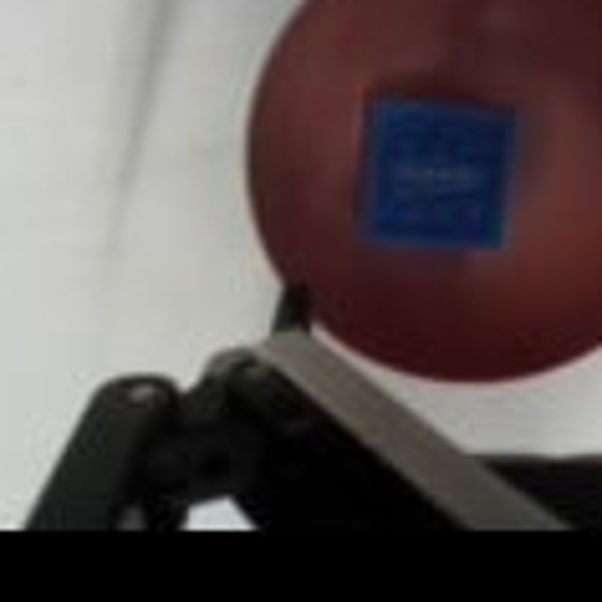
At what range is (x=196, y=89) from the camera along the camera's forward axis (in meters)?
0.273

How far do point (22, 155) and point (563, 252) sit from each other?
0.250m

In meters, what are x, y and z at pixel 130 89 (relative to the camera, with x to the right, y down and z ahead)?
(-0.077, -0.095, 0.275)

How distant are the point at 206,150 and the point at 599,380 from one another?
0.226 metres

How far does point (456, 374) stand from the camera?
250 mm

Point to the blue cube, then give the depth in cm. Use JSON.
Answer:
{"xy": [436, 170], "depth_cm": 24.5}

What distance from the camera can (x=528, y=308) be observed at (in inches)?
10.45

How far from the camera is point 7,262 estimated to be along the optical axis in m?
0.311

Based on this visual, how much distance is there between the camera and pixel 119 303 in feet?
1.033

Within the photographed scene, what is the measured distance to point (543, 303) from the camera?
0.865 ft

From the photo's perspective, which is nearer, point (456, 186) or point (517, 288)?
point (456, 186)

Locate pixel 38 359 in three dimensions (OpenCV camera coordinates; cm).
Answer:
(-13.1, 2.8, 33.0)

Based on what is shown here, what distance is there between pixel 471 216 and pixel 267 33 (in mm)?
120

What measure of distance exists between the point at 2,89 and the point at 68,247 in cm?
7.7

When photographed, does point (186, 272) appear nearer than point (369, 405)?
No

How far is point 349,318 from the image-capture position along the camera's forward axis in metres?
0.251

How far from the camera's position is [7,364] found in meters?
0.332

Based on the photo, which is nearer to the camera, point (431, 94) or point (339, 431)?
point (339, 431)
